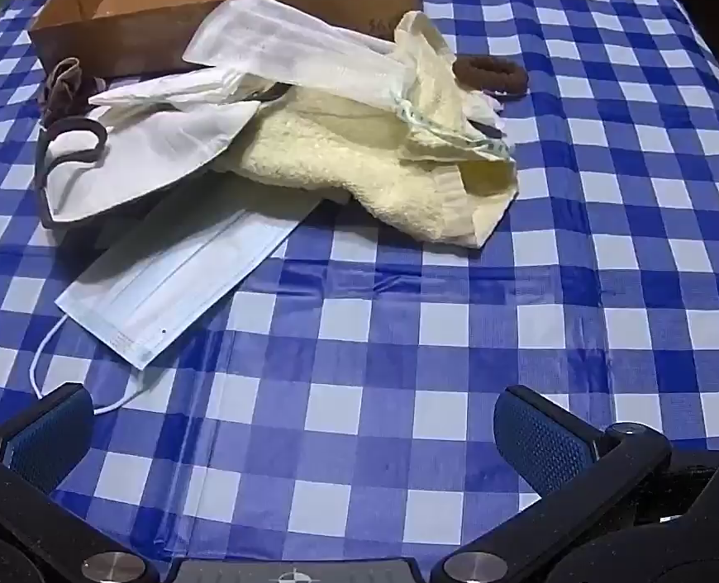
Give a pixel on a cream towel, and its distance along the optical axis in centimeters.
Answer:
(370, 167), 38.3 centimeters

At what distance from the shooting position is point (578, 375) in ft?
1.069

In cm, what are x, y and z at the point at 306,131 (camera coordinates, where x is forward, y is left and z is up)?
(38.9, 3.4, 10.3)

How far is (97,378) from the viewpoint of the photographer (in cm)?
33.5

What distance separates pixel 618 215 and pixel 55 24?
19.87 inches

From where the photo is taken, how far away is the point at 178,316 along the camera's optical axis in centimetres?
34.6

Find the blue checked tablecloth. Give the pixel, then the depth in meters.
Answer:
(585, 249), 0.370 meters

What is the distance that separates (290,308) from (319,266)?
3.3 centimetres

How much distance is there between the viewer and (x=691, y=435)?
0.985ft

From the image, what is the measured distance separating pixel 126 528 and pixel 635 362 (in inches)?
11.36

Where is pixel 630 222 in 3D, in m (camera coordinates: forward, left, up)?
(0.381, -0.181, 0.042)

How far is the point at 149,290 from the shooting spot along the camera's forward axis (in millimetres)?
354

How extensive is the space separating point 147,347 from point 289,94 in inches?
7.34

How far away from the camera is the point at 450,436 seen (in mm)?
311

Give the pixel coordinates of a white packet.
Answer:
(296,43)

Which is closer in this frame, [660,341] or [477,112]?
[660,341]

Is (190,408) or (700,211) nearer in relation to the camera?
(190,408)

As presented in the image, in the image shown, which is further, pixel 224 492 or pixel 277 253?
pixel 277 253

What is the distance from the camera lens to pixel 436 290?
0.360 meters

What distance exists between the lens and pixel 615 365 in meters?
0.327

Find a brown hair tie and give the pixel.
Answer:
(490, 76)
